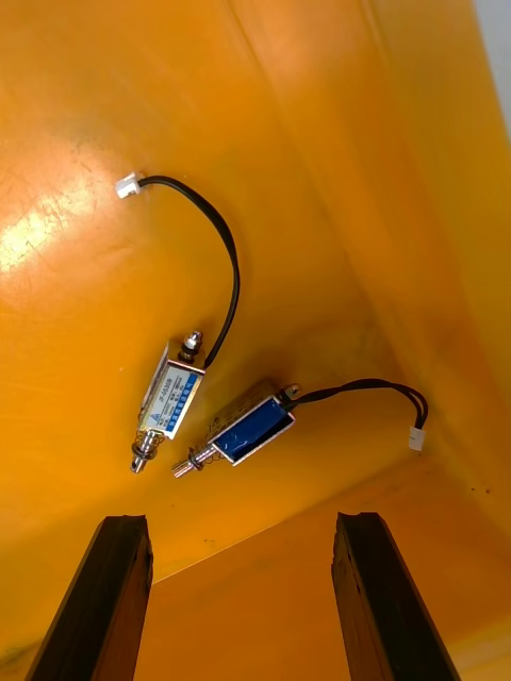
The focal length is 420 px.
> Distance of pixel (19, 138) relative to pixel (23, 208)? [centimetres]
2.0 centimetres
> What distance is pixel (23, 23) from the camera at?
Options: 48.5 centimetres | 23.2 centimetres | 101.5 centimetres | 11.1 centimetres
11.1 centimetres
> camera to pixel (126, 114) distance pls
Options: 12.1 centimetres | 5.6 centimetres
12.1 centimetres
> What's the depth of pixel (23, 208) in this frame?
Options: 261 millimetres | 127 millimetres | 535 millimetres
127 millimetres
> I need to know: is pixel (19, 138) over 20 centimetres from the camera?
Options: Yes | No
No
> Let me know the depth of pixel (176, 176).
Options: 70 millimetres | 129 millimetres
129 millimetres
